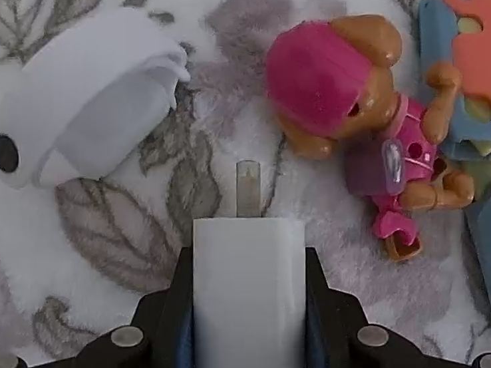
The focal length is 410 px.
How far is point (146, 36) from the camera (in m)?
0.099
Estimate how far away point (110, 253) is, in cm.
12.2
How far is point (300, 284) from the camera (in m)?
0.094
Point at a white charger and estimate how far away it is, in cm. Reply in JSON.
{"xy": [247, 258], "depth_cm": 9.3}
